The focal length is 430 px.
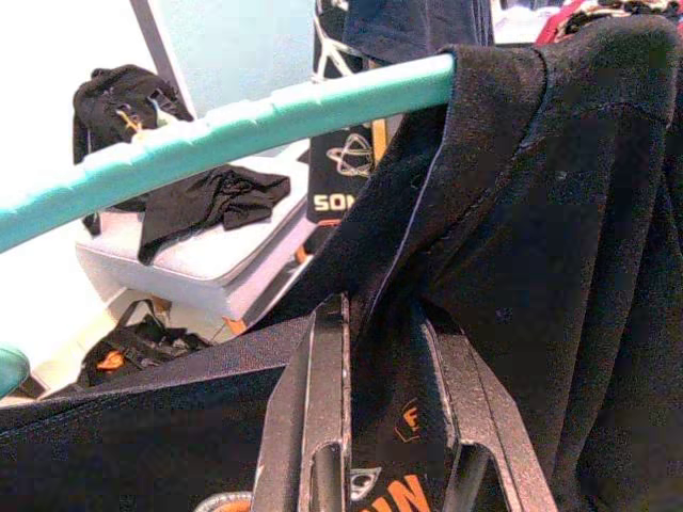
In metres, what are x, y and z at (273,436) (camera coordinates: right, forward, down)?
(-0.010, 0.067, 0.029)

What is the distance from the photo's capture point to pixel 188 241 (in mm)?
993

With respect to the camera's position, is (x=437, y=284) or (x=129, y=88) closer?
(x=437, y=284)

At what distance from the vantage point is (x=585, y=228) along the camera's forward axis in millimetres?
98

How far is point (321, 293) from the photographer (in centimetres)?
11.0

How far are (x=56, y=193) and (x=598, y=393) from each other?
5.98 inches

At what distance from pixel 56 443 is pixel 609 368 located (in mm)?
159

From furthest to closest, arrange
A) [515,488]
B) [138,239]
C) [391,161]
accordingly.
[138,239] → [391,161] → [515,488]

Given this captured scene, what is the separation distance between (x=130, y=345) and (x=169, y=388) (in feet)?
3.702

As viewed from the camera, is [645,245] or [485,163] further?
[645,245]

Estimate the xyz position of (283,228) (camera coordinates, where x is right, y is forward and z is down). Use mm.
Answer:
(-142, 1107, -54)

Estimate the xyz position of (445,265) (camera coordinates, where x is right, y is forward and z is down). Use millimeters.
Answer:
(24, 98, 3)

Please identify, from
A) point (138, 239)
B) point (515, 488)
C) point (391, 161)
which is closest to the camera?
point (515, 488)

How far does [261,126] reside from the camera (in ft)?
0.308

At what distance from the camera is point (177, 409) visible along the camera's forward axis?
0.113 meters

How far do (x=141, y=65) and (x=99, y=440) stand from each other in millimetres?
1299

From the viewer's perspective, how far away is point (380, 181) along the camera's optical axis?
3.68 inches

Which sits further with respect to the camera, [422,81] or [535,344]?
[535,344]

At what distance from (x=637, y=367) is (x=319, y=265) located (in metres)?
0.098

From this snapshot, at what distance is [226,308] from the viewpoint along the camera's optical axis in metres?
1.014

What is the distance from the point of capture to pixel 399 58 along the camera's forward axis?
35.5 cm

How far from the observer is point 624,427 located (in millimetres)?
138
